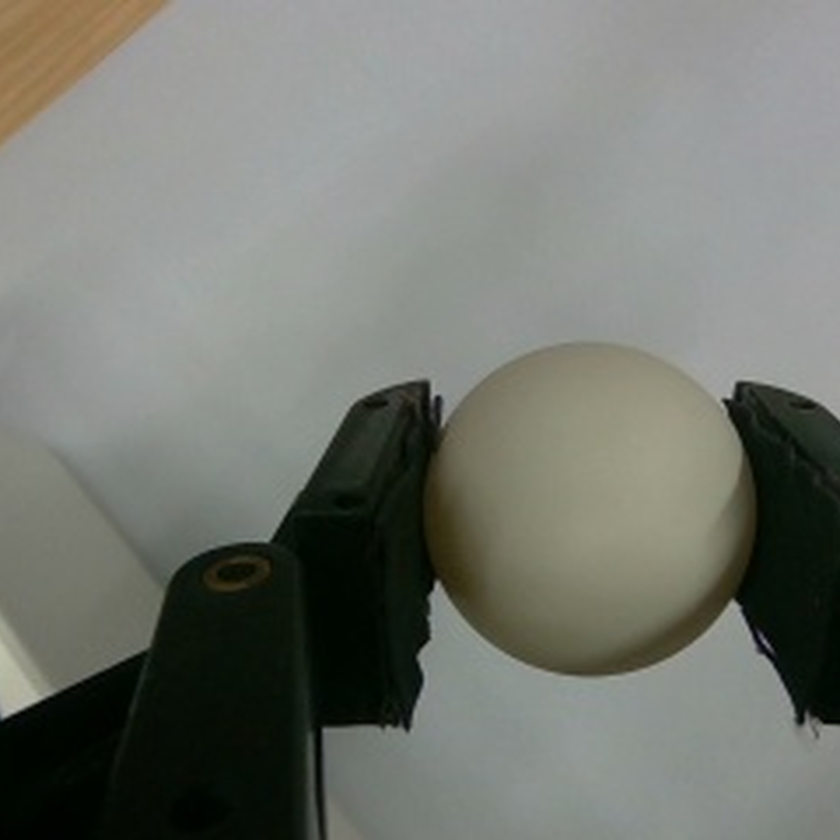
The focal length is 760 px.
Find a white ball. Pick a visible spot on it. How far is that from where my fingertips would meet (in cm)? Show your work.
Where the fingertips would meet: at (575, 470), depth ≈ 11.4 cm
White ball: at (589, 512), depth ≈ 8.6 cm
Forward = object depth - fingertip depth = 8.6 - 11.4 = -2.8 cm
Right of the fingertips ≈ -0.1 cm
Down from the fingertips ≈ 0.3 cm
Straight-line distance = sqrt(forward^2 + right^2 + down^2) = sqrt((-2.8)^2 + (-0.1)^2 + 0.3^2) = 2.8 cm
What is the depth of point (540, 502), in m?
0.087
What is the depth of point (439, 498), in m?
0.093
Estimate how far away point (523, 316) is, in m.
0.264
